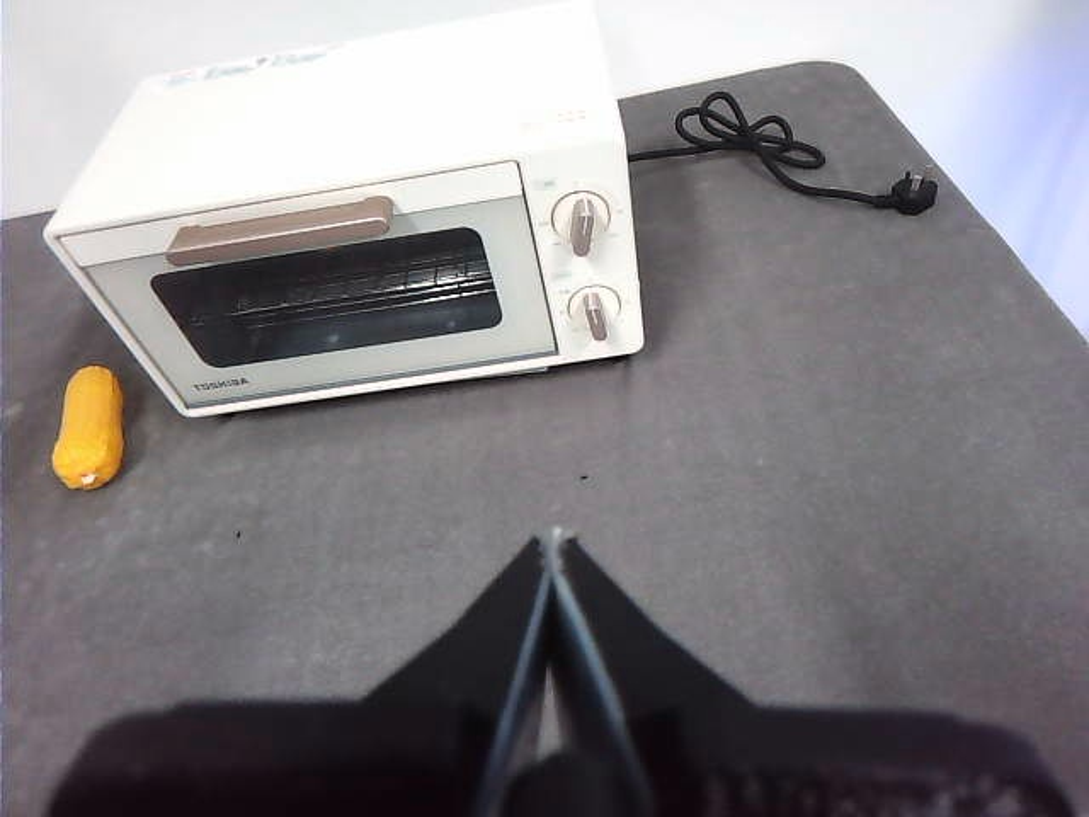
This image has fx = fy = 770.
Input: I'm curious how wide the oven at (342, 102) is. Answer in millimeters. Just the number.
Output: 357
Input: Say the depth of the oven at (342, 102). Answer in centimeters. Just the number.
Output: 52.0
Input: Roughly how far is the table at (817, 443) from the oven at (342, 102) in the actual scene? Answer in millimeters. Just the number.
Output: 397
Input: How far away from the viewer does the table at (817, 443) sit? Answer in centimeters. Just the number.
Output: 52.8
